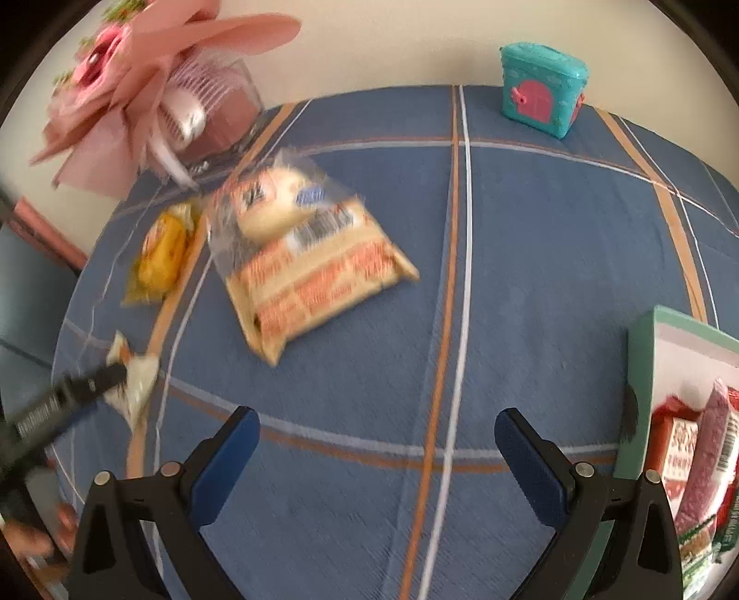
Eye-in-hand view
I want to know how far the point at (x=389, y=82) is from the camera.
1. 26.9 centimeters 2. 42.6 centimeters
1. 26.9 centimeters
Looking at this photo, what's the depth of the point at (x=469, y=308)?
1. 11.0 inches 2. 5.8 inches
2. 5.8 inches
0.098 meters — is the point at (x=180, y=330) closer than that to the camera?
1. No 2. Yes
1. No
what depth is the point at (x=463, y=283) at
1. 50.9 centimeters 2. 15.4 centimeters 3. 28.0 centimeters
2. 15.4 centimeters
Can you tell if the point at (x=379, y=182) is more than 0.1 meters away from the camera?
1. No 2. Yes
2. Yes
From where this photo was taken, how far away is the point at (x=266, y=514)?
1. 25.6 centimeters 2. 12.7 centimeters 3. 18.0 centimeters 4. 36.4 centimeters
2. 12.7 centimeters
